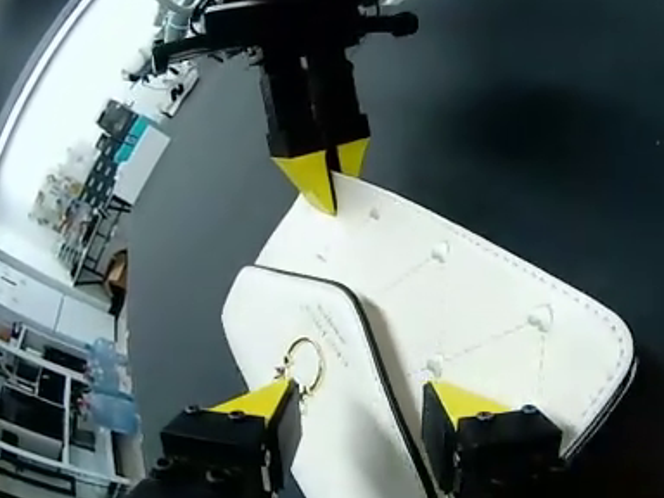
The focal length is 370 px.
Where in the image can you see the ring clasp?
[303,365]

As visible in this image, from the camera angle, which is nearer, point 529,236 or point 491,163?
point 529,236

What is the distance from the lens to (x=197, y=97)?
1.303 metres

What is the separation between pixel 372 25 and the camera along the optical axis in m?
0.177

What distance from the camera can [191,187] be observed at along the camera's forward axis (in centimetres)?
67.2

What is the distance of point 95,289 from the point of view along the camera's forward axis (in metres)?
4.545

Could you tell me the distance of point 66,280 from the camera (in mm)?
4250

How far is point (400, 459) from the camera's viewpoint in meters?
0.108

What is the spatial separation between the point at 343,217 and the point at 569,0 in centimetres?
26.0

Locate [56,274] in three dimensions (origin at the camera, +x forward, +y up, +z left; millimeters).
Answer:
(4159, -331, 3979)

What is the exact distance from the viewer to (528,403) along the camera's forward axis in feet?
0.291

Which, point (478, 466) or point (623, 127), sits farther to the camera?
point (623, 127)

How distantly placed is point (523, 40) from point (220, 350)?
0.375m

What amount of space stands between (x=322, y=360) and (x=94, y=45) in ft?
18.974

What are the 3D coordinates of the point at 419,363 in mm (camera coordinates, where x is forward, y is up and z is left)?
(124, -41, -31)

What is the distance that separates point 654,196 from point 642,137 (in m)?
0.037

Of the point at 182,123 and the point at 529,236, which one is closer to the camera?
the point at 529,236

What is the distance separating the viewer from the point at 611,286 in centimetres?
12.3
